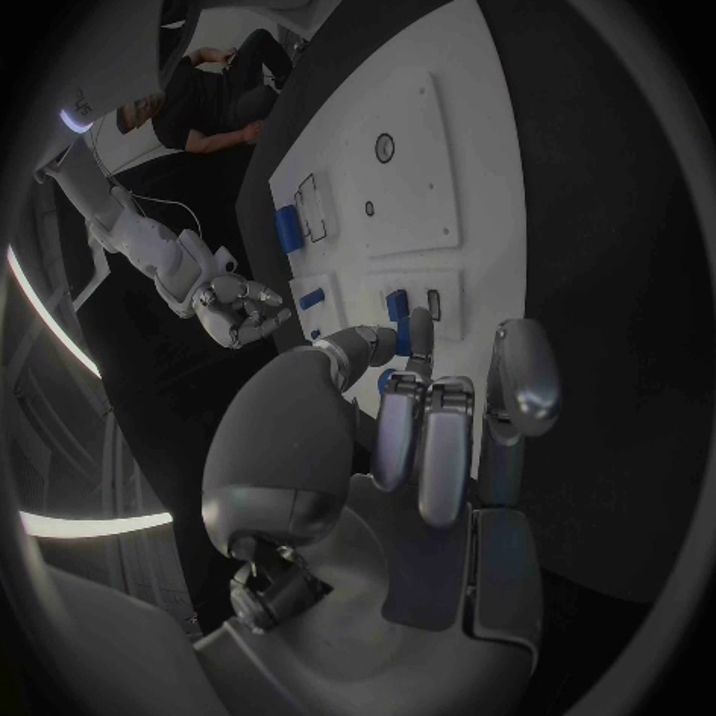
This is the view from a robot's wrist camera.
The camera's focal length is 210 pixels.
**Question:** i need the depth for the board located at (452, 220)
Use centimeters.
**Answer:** Approximately 13.3 centimeters.

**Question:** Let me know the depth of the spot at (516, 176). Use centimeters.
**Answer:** It's about 9.2 centimeters away.

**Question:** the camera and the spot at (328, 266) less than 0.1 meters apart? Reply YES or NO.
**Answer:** NO.

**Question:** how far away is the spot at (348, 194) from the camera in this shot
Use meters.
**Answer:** The depth is 0.209 meters.

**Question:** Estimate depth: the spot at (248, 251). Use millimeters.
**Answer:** Its depth is about 590 millimeters.

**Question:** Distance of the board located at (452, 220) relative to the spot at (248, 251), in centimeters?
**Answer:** They're about 65.6 centimeters apart.

